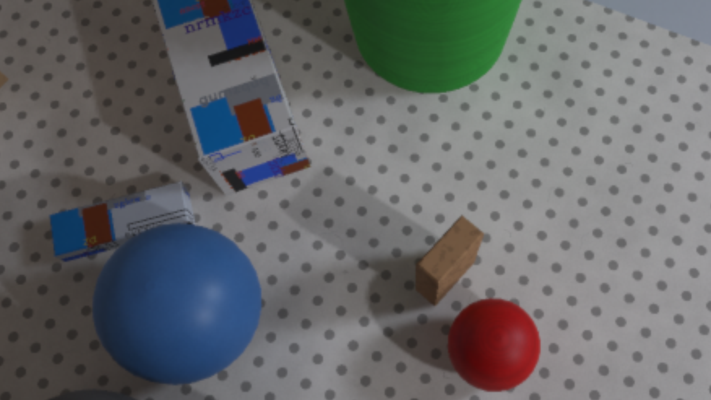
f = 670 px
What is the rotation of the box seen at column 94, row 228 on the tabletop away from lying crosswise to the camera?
14 deg
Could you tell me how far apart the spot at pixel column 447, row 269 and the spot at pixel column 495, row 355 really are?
4.0 cm
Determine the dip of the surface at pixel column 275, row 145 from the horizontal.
90 deg
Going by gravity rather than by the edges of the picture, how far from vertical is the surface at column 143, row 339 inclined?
54 deg
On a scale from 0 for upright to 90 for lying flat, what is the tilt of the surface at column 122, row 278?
67 deg
